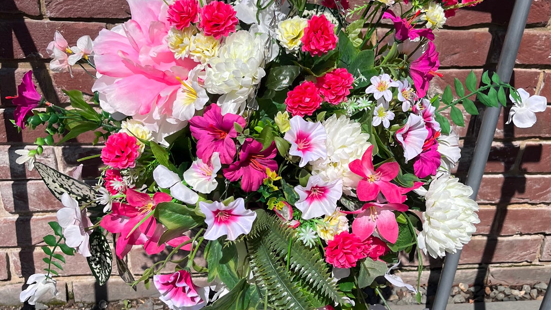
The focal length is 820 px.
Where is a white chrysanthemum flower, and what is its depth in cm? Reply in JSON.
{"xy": [236, 70], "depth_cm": 88.7}
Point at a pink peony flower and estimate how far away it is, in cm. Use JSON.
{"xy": [140, 65], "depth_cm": 92.1}
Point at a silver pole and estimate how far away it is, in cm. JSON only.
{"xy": [504, 74], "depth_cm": 121.9}
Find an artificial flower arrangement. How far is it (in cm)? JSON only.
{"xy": [284, 170], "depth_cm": 99.5}
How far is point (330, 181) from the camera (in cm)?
94.0
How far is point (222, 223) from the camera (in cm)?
91.1
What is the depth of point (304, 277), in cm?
96.2
